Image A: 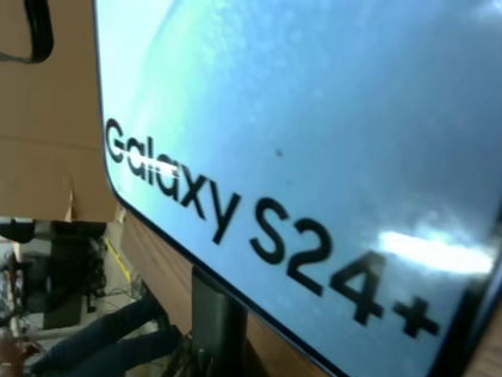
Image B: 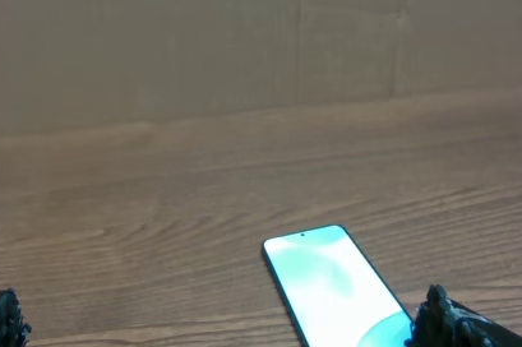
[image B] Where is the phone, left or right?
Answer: right
